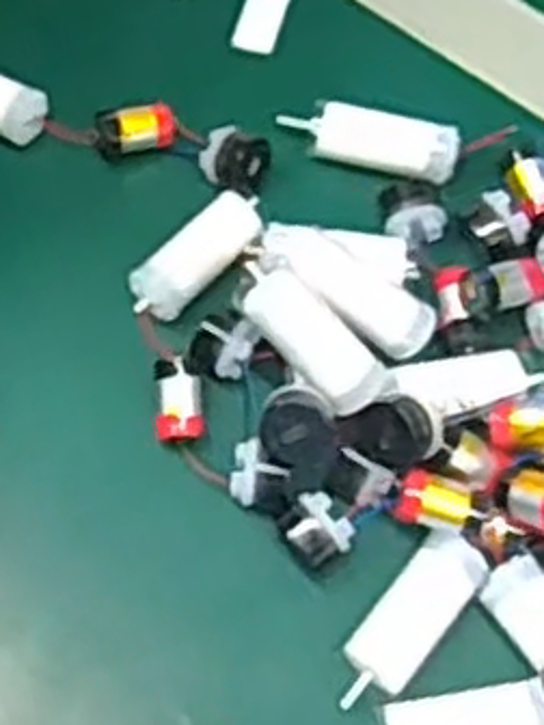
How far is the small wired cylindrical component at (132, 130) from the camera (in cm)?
51.1
